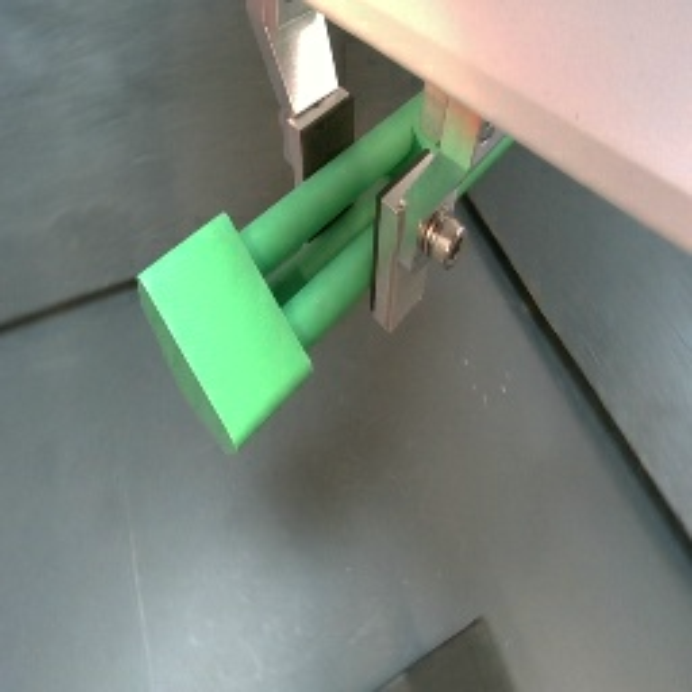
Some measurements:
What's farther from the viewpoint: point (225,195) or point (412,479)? point (225,195)
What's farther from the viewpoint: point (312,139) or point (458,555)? point (458,555)
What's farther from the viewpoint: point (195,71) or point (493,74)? point (195,71)
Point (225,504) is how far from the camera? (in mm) 212
